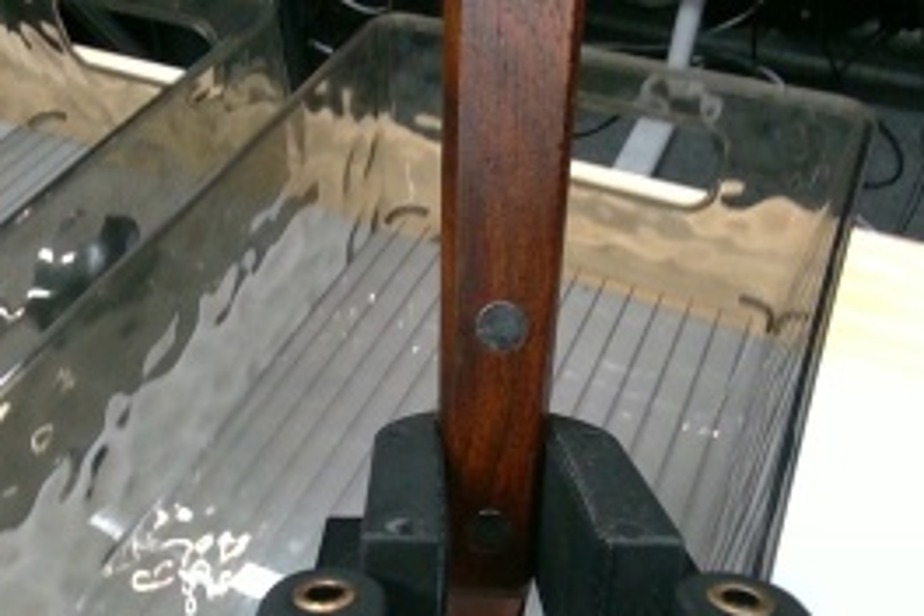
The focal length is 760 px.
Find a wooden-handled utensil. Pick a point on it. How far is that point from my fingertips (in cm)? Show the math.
Where the fingertips would meet: at (472, 478), depth ≈ 11.2 cm
Wooden-handled utensil: at (509, 211), depth ≈ 8.2 cm
Forward = object depth - fingertip depth = 8.2 - 11.2 = -3.0 cm
Right of the fingertips ≈ 0.2 cm
Down from the fingertips ≈ -3.1 cm
Distance = √(forward² + right² + down²) = √((-3.0)² + 0.2² + (-3.1)²) = 4.3 cm
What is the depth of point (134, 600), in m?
0.21
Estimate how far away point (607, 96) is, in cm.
23.0
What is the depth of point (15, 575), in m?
0.18
